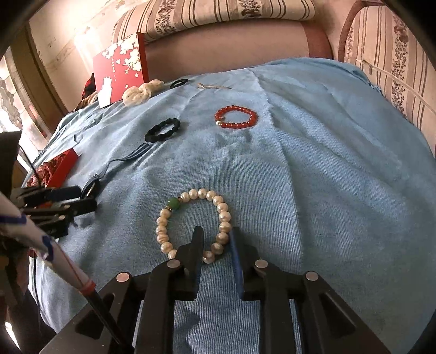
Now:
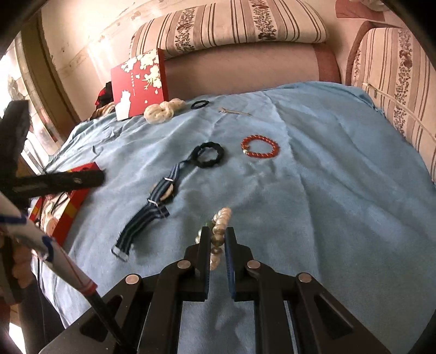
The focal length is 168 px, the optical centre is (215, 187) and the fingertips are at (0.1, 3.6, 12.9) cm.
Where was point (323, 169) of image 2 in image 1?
[310, 137]
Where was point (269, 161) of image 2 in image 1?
[245, 130]
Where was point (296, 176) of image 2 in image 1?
[276, 144]
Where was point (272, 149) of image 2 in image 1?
[249, 118]
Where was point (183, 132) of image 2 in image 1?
[156, 110]
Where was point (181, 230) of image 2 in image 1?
[137, 210]
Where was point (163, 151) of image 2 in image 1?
[133, 130]
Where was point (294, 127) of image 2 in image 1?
[276, 95]
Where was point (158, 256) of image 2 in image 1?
[116, 239]
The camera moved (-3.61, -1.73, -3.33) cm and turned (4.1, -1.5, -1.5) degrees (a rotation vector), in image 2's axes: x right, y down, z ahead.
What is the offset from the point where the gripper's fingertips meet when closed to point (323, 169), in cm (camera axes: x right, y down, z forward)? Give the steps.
Same point in image 1: (310, 137)
Lens distortion: too large to triangulate
Estimated depth ≈ 19.5 cm
Right of the camera ≈ 14.9 cm
Down from the camera ≈ -2.6 cm
From the fingertips = (right, down, depth) − fingertips = (14.9, -2.6, 19.5) − (0.1, 3.6, 12.9) = (14.8, -6.2, 6.6) cm
Would closing now pinch that exact spot? no
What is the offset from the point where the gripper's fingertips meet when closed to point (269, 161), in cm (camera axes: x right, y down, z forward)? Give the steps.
Same point in image 1: (245, 130)
Lens distortion: too large to triangulate
Estimated depth ≈ 23.7 cm
Right of the camera ≈ 8.0 cm
Down from the camera ≈ -4.0 cm
From the fingertips = (right, down, depth) − fingertips = (8.0, -4.0, 23.7) − (0.1, 3.6, 12.9) = (7.9, -7.6, 10.8) cm
Would closing now pinch that exact spot? no
